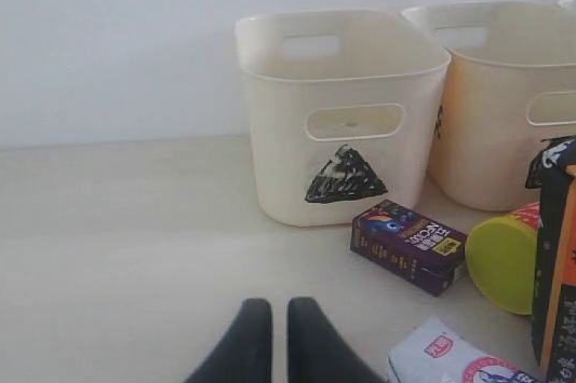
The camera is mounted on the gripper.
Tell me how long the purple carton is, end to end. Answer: 9.2 cm.
